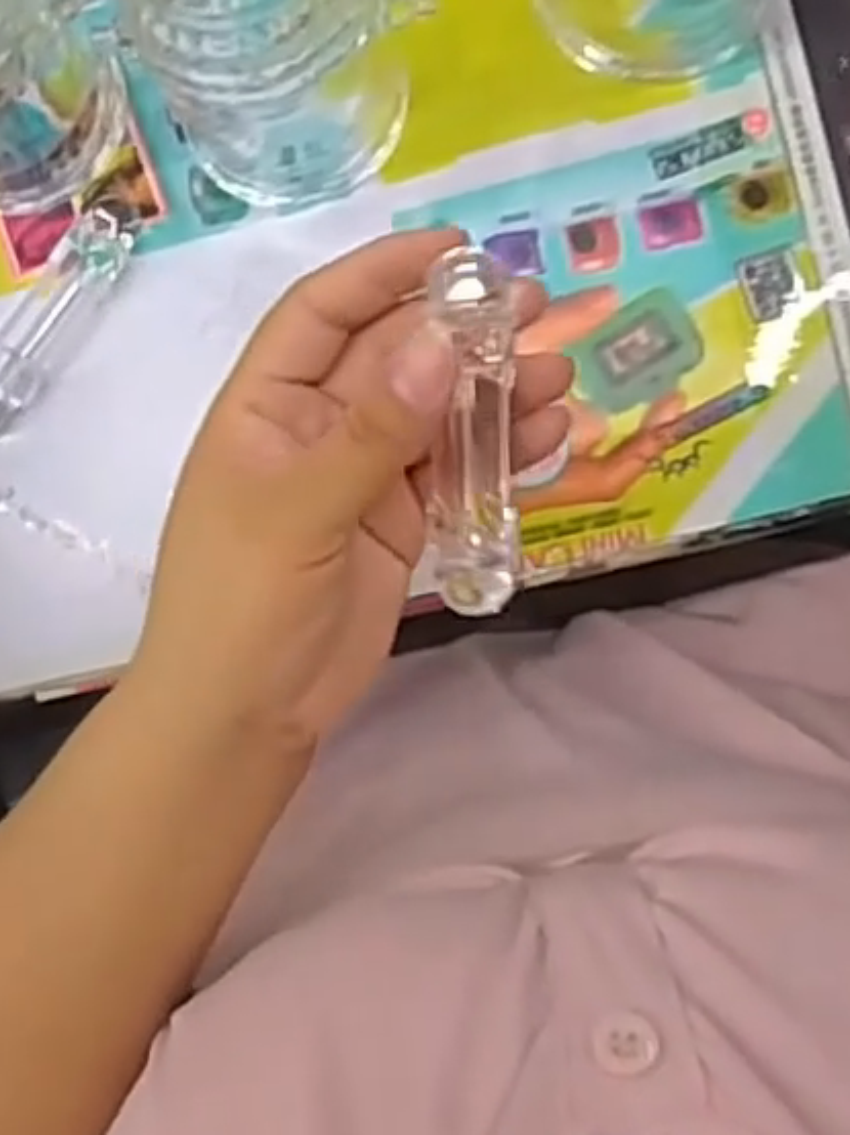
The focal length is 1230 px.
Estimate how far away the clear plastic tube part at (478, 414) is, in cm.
29.9
